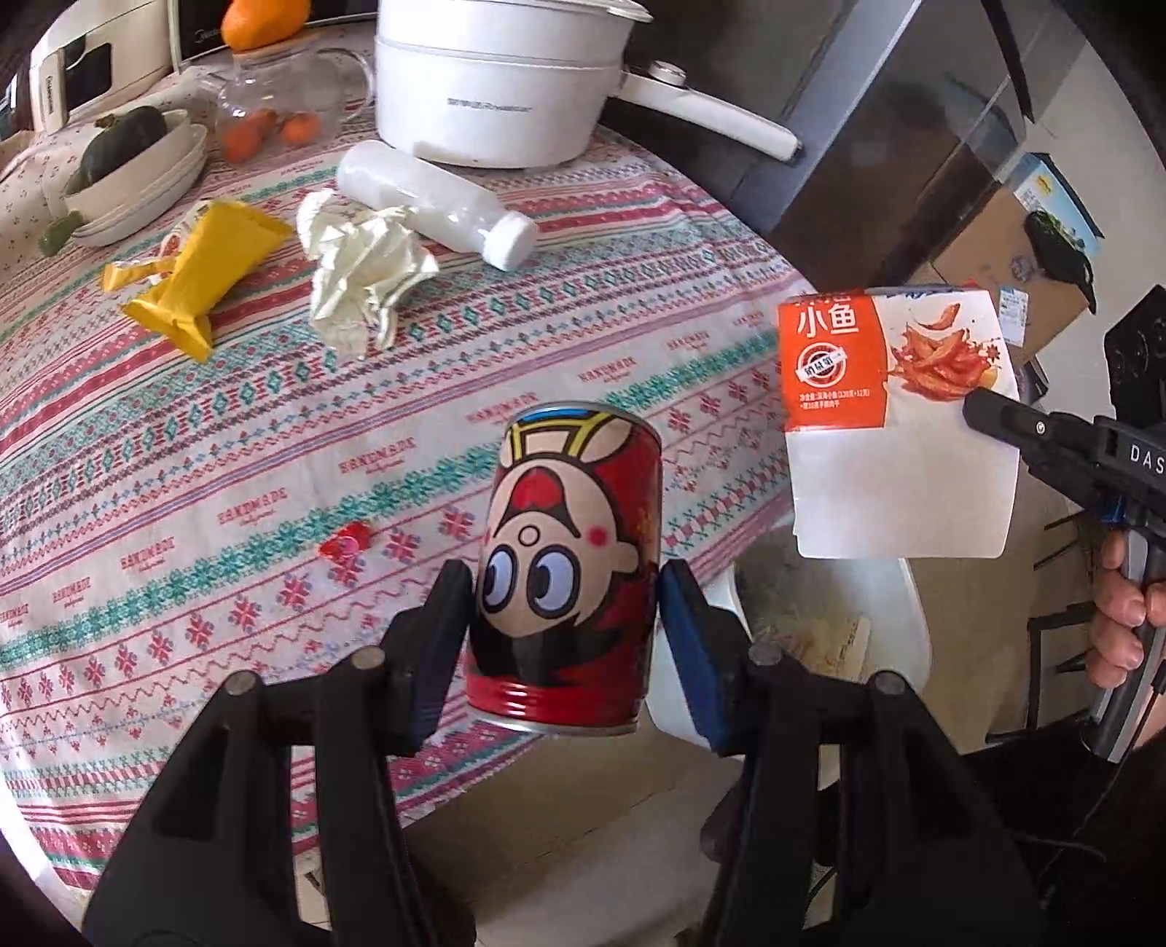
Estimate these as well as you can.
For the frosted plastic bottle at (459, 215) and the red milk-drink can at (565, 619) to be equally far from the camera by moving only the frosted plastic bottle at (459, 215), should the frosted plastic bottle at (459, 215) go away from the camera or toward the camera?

toward the camera

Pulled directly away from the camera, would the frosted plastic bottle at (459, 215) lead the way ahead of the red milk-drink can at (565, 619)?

yes

